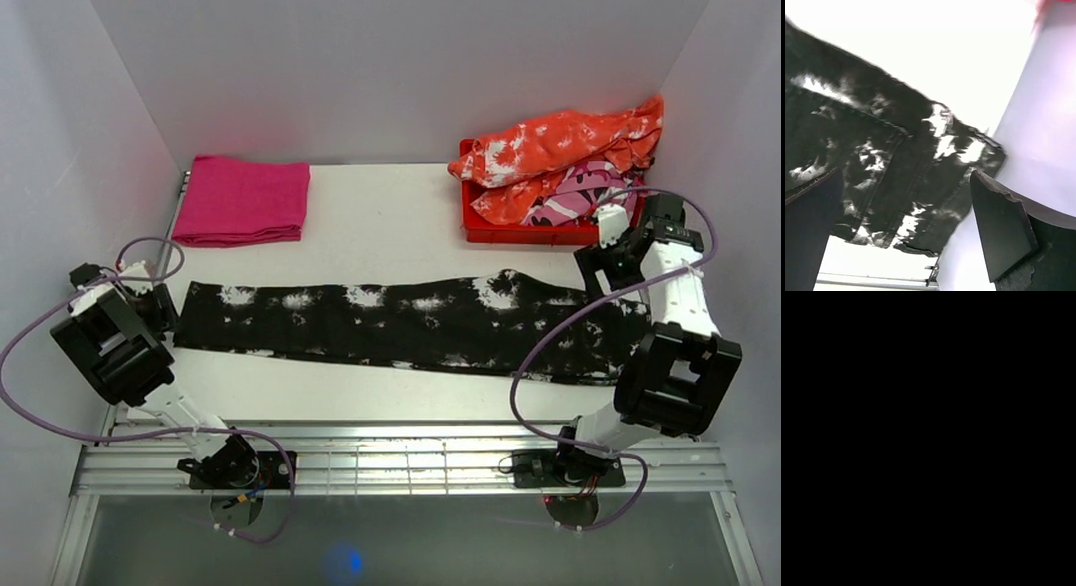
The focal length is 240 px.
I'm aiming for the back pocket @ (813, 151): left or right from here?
Left

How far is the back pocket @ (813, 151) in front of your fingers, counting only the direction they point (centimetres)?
7.1 cm

